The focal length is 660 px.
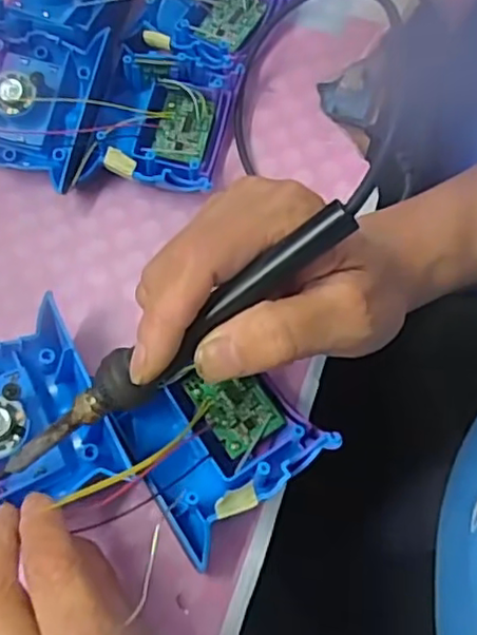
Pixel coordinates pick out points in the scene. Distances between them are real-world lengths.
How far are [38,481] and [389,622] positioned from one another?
0.241 metres

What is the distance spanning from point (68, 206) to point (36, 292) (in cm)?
5.7

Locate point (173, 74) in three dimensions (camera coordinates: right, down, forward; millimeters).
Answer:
(-38, -143, 369)

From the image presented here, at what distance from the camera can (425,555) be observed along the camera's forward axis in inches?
16.94

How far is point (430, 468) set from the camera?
43.7cm

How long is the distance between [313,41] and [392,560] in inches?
12.81

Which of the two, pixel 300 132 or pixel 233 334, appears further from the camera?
pixel 300 132

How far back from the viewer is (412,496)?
1.436ft

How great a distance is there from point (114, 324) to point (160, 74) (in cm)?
14.8

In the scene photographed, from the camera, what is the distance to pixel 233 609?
30.4cm

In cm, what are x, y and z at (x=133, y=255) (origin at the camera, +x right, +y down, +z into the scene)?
(-5.9, -3.5, 36.3)

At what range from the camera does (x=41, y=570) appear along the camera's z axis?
229 mm

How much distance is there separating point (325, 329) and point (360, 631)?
25.9 cm

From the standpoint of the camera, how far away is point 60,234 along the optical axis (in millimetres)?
361

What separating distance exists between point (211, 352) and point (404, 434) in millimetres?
239

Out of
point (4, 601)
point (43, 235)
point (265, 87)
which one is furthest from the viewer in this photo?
point (265, 87)

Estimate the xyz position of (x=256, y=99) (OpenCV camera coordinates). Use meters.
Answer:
(0.011, -0.137, 0.403)

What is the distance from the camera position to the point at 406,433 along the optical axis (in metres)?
0.439

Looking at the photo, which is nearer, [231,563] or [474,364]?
[231,563]

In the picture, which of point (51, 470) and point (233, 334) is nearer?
point (233, 334)

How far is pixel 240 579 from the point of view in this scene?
309 millimetres

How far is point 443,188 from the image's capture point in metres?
0.352

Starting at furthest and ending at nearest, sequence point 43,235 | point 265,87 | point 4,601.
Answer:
1. point 265,87
2. point 43,235
3. point 4,601
